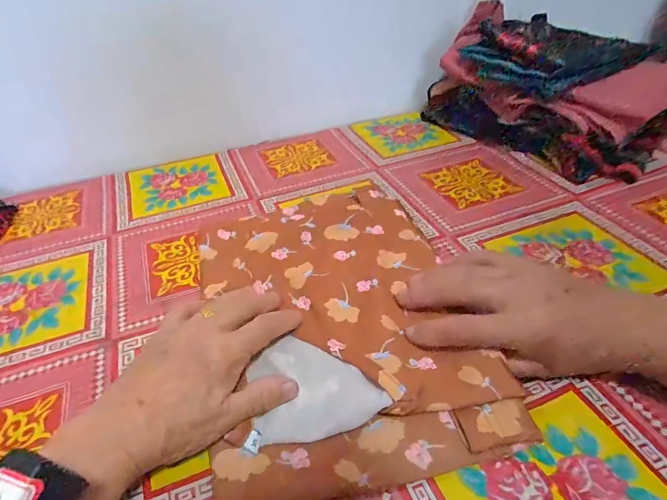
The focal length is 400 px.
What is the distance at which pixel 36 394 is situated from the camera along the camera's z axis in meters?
0.277

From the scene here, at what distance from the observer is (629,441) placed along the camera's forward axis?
25.8cm

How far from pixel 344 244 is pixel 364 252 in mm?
23

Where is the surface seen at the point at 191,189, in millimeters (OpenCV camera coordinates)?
(-177, -75, 480)

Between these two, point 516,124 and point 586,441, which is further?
point 516,124

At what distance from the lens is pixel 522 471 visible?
0.795 feet

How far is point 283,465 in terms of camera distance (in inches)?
9.53

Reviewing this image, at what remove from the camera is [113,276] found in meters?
0.366

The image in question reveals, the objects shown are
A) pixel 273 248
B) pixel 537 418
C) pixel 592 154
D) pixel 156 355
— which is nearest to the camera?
pixel 156 355

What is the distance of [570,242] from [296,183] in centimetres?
29.3

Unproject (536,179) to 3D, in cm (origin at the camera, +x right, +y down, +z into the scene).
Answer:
(22.9, -8.0, 47.7)

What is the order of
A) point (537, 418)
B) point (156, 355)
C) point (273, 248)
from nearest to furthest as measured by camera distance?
point (156, 355)
point (537, 418)
point (273, 248)

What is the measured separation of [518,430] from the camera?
0.818ft

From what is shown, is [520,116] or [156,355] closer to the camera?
[156,355]

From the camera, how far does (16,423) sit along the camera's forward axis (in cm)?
25.9

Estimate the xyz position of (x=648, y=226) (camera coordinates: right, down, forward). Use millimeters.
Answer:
(299, -22, 408)

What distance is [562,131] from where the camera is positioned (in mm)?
476

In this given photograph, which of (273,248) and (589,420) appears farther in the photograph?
(273,248)

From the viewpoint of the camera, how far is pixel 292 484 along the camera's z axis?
9.28 inches

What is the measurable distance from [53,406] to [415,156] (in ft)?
1.502

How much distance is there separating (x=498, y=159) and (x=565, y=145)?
2.71 inches

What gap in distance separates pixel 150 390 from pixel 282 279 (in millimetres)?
149

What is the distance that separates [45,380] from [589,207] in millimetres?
528
